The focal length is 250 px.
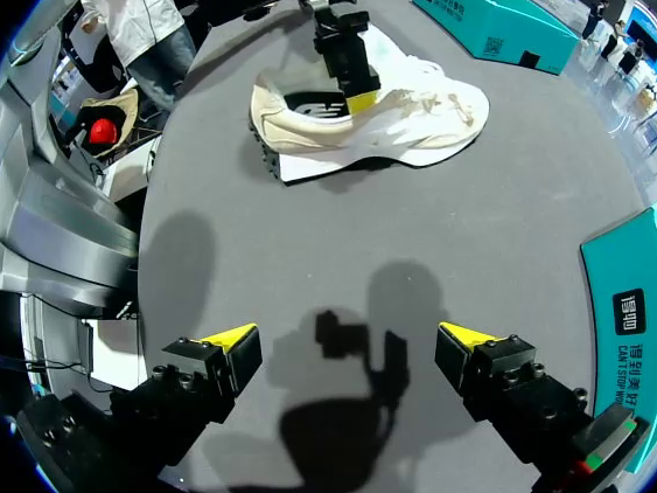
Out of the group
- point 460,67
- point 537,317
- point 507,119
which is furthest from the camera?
point 460,67

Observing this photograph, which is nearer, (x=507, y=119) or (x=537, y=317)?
(x=537, y=317)

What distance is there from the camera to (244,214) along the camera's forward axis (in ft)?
0.910

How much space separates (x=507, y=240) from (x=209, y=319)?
0.348 m

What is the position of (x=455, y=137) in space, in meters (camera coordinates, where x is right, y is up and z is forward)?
(0.143, 0.124, 0.235)

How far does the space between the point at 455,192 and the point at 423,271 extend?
0.335ft

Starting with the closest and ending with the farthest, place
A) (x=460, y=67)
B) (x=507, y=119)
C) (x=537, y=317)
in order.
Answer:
(x=537, y=317), (x=507, y=119), (x=460, y=67)

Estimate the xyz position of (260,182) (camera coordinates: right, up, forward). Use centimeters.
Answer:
(-8.3, 7.6, 28.6)

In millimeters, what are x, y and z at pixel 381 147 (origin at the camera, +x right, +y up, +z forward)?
(55, 105, 245)

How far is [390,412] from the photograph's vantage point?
0.650 ft

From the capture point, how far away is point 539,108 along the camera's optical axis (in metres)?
0.271

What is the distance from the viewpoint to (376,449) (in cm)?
18.7

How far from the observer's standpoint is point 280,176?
0.284 meters

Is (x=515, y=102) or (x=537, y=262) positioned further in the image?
(x=515, y=102)

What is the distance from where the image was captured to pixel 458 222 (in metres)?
0.241

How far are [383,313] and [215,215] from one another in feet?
0.737

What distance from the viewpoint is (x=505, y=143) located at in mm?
260

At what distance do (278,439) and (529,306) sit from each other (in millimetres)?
311

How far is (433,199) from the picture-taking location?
0.252m

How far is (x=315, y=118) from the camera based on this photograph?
21.3 centimetres

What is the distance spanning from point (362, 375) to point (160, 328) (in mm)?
252

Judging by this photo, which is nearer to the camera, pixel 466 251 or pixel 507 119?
pixel 466 251

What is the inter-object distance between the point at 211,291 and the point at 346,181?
0.197 metres
